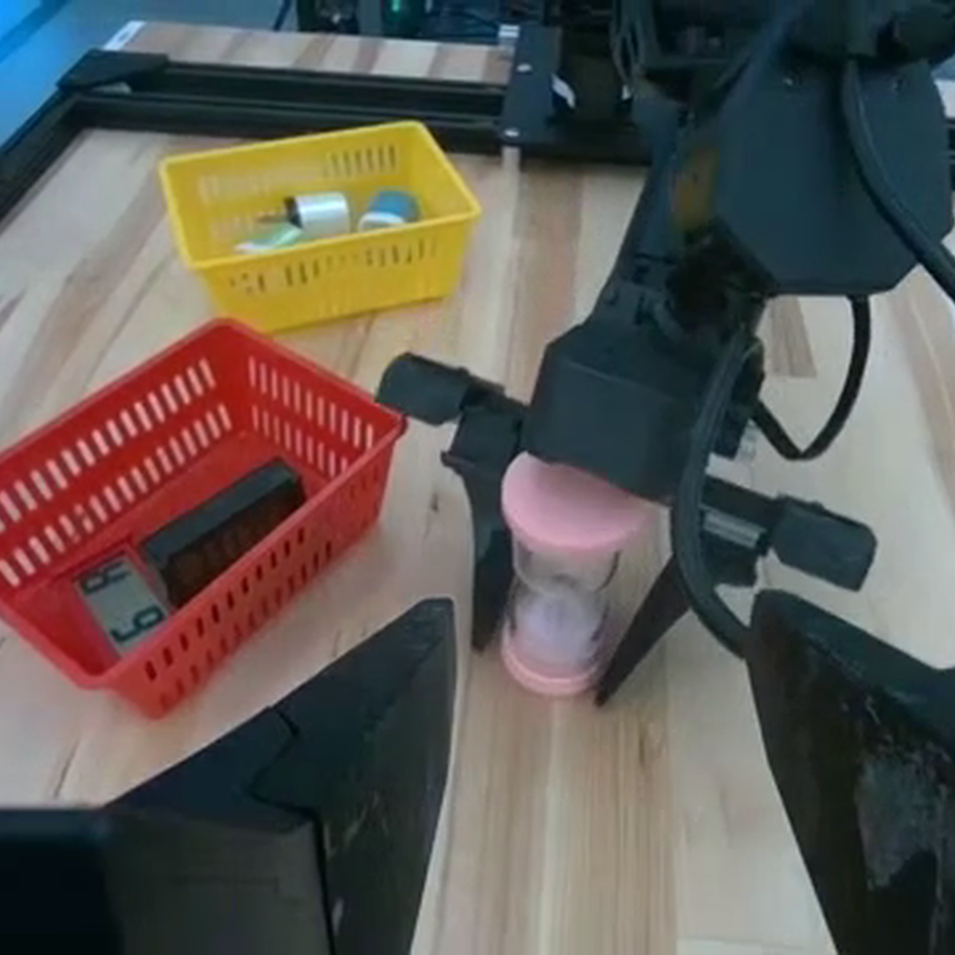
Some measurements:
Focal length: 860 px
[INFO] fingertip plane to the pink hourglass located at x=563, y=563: 6.1 in
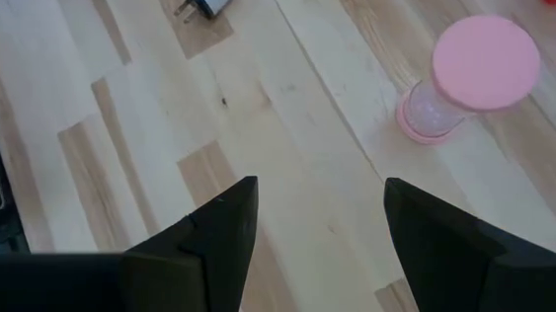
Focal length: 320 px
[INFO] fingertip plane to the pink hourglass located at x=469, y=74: 1.7 in
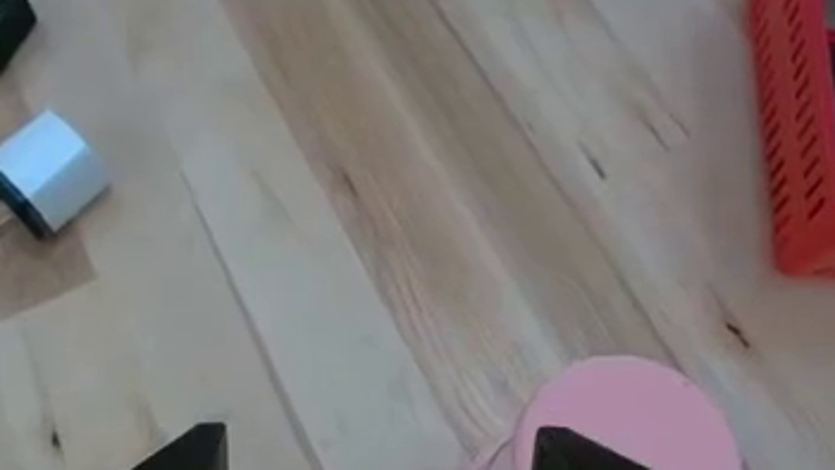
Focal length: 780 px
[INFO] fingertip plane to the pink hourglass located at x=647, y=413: 1.7 in
